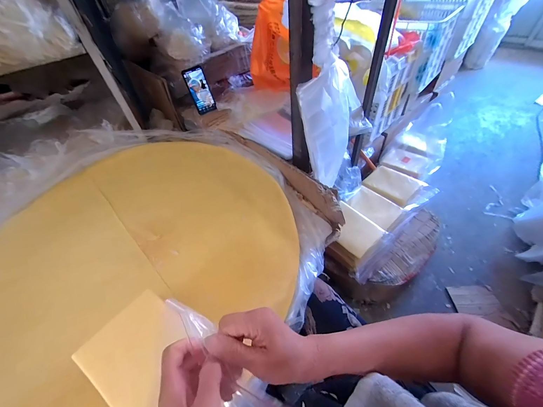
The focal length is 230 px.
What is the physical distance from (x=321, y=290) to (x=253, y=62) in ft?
2.875

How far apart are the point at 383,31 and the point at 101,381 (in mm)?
1043

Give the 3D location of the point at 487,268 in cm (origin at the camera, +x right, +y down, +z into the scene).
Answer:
(99.9, 30.0, 107.9)

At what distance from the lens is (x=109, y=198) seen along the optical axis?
0.750 meters

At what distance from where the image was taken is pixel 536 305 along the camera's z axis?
0.933 m

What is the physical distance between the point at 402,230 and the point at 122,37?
4.709 ft

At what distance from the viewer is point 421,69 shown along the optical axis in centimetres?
133.7

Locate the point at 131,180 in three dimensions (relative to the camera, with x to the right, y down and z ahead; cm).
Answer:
(-47.5, -7.7, 79.3)

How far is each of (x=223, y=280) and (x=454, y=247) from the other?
1205 mm

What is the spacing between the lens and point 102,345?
417 millimetres

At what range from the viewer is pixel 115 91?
0.764 m

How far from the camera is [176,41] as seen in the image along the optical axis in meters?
0.820

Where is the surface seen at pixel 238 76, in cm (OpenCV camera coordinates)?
(-14.2, -54.2, 100.1)

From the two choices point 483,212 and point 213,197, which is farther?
point 483,212

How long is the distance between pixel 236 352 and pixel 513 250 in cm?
160.7

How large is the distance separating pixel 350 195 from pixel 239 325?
86.4 centimetres

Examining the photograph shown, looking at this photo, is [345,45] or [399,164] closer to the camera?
[345,45]

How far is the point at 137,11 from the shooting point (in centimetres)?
85.0

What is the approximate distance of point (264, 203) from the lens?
680 mm

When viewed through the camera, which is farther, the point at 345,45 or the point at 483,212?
the point at 483,212

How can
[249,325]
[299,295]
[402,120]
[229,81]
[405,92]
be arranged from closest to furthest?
[249,325] < [299,295] < [229,81] < [405,92] < [402,120]

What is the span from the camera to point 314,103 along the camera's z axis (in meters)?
0.496

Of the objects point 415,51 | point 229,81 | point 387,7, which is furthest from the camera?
point 415,51
